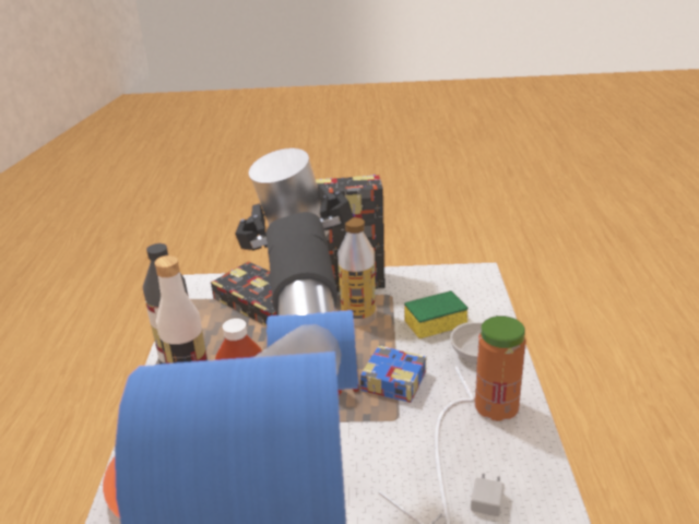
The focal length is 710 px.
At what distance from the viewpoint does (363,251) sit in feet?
3.72

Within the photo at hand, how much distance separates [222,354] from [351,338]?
40.8cm

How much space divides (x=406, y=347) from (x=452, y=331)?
3.10 inches

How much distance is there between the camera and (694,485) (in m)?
1.96

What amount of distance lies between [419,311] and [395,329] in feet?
0.18

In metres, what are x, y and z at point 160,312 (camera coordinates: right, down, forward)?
(-0.262, 0.070, 0.979)

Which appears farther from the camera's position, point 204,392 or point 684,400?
point 684,400

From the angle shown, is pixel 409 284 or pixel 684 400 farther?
pixel 684 400

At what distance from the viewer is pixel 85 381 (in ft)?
8.07

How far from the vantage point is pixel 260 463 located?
0.22 m

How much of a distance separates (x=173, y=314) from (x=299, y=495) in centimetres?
77.8

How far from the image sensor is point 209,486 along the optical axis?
0.22 metres

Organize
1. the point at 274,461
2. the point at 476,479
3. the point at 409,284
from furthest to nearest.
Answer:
1. the point at 409,284
2. the point at 476,479
3. the point at 274,461

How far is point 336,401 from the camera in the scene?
23.1cm

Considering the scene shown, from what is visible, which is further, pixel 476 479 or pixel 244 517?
pixel 476 479

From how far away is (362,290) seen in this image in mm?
1163

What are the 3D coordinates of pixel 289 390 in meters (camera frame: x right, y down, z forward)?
(-0.020, 0.042, 0.234)

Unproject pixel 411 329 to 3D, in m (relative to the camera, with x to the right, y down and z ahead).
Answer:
(0.103, 0.112, 1.182)

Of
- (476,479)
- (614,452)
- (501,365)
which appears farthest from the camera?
(614,452)

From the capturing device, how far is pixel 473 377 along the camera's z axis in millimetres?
1075

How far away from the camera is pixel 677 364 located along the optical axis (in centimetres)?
240.6

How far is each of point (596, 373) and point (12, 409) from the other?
1954mm

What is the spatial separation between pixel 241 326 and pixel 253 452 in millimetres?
716
